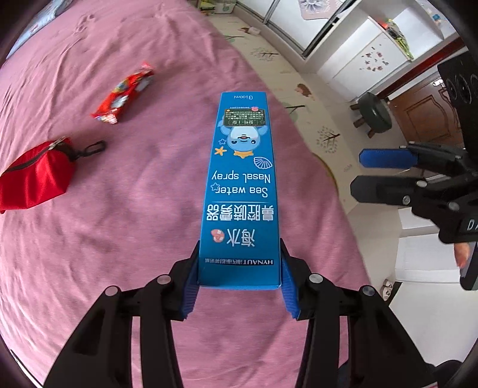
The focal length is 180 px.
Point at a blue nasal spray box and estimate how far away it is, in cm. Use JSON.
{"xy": [239, 251], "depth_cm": 9.7}
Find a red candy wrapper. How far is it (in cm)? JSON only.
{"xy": [108, 112], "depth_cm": 16.7}
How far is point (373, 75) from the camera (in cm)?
83.3
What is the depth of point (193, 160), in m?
0.21
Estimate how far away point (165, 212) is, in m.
0.19
